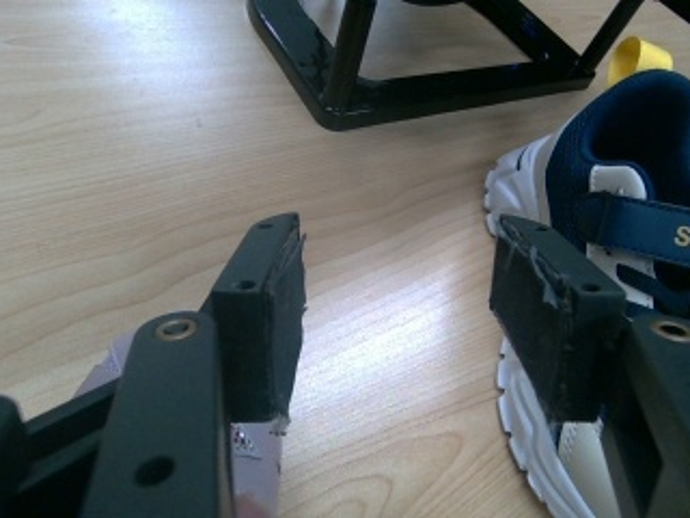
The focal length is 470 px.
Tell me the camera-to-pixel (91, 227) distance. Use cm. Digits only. 21.6
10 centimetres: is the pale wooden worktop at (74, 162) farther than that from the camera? Yep.
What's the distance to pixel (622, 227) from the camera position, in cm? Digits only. 16.8
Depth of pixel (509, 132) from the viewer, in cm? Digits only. 33.2
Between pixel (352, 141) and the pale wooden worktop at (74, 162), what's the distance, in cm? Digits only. 14.9
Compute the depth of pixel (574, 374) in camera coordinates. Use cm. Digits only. 7.8
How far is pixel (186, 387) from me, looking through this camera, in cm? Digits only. 6.3
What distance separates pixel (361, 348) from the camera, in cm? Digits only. 21.0
